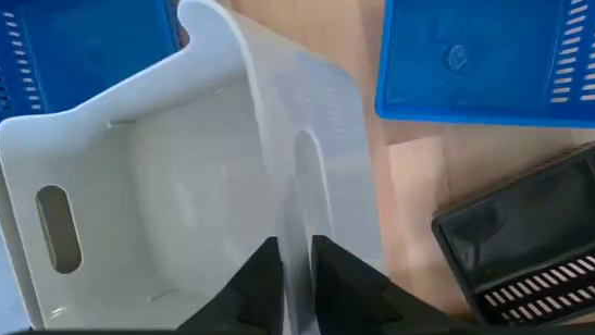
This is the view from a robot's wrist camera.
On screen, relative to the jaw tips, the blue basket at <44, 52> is higher.
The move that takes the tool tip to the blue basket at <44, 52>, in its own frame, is 214 mm left, 68 mm up and 261 mm forward.
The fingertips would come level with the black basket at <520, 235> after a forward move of 176 mm.
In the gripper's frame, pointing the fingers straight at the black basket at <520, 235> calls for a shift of 217 mm right and 82 mm down.
